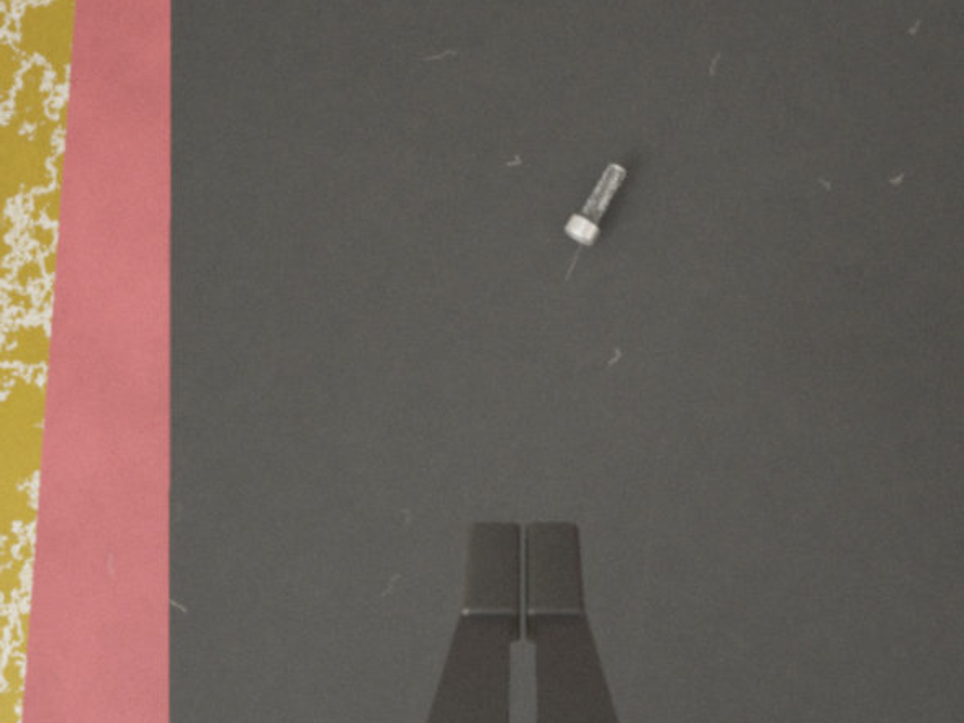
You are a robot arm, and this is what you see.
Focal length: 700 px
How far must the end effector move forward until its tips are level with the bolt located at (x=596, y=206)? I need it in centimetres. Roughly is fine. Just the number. 11
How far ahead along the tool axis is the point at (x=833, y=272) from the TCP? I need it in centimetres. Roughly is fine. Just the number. 10
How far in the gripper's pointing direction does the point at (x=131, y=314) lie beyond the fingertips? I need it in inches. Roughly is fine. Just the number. 5
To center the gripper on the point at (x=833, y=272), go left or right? right
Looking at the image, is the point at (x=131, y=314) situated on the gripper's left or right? left
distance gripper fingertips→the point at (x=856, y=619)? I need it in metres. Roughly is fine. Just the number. 0.12
